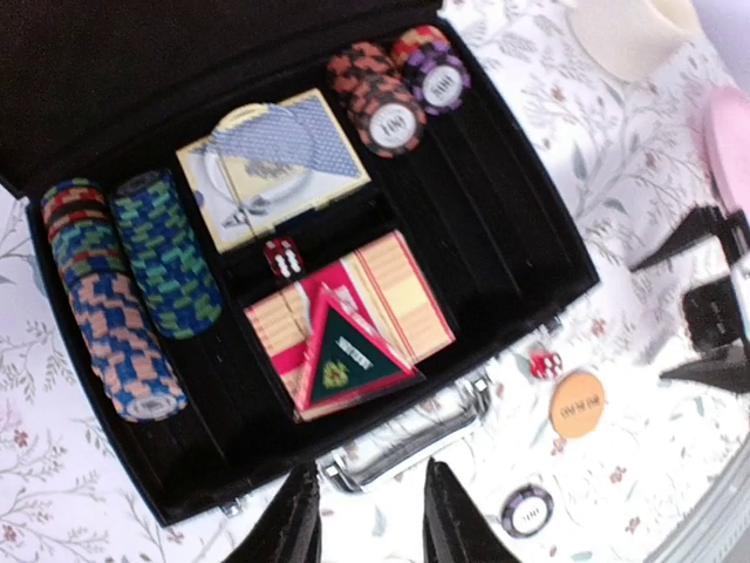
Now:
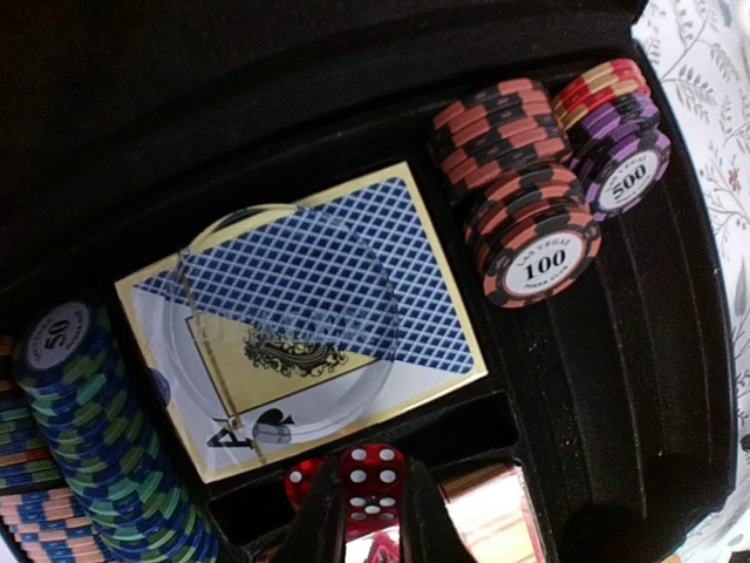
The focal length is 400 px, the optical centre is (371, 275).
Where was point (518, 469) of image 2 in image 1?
[398, 232]
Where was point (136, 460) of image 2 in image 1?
[182, 238]
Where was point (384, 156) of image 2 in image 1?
[307, 86]
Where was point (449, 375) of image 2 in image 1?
[348, 179]
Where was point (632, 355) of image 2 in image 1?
[477, 189]
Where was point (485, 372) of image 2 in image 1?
[369, 179]
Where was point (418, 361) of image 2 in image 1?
[330, 171]
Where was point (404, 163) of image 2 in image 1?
[316, 88]
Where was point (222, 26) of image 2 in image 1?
[235, 32]
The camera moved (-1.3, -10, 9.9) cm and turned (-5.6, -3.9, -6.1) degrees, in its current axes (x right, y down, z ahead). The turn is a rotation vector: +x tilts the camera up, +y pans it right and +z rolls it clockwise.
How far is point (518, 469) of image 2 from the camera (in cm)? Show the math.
Match in image 1: (398, 232)
Lens distortion: too large to triangulate
Estimated depth ≈ 10.9 cm
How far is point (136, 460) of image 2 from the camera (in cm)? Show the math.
Match in image 1: (182, 238)
Lens distortion: too large to triangulate
Estimated depth ≈ 9.3 cm
